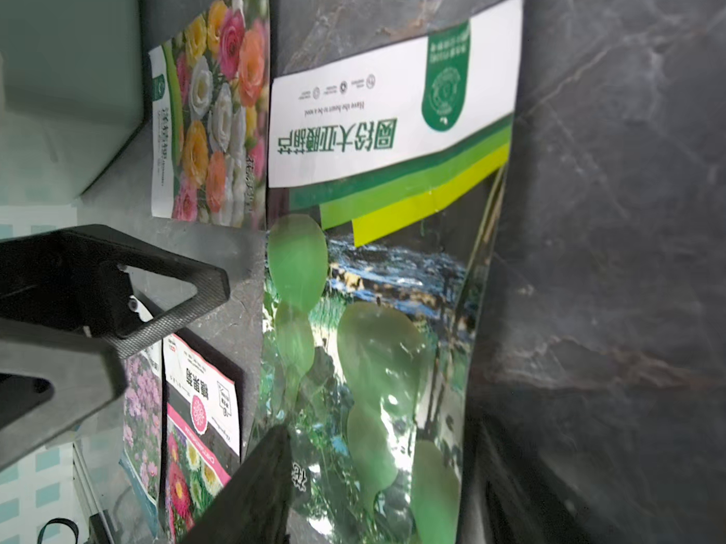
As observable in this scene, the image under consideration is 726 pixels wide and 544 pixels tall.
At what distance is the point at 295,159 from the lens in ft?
0.503

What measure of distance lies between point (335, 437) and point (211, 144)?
6.76 inches

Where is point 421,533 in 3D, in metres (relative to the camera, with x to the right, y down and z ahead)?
(0.019, 0.077, 0.113)

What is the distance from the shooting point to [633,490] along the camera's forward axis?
0.075m

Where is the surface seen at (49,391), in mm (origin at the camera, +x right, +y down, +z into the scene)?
(-93, 33, 111)

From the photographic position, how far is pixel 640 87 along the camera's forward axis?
0.225 ft

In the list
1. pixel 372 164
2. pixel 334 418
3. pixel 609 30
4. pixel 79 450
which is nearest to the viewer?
pixel 609 30

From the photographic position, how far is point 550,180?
3.23 inches

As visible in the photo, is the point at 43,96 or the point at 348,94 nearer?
the point at 348,94

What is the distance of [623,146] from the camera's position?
0.071 metres

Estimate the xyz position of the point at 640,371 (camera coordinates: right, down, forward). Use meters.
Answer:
(0.060, 0.020, 0.072)

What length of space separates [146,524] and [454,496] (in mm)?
374

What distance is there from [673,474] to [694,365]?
0.86 inches

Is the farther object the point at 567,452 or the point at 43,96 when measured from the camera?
the point at 43,96

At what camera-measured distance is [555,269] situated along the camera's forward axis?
0.272 feet

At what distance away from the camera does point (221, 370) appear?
0.725 ft

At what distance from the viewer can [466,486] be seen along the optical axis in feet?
0.337

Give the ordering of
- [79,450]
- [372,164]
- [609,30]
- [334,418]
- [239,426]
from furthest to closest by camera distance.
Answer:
[79,450], [239,426], [334,418], [372,164], [609,30]

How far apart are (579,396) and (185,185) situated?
25.3 cm

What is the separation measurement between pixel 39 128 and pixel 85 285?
0.176 metres

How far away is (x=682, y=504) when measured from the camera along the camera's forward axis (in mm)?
69

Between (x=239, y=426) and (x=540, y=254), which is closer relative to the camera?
(x=540, y=254)

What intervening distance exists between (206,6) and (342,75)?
5.79 inches
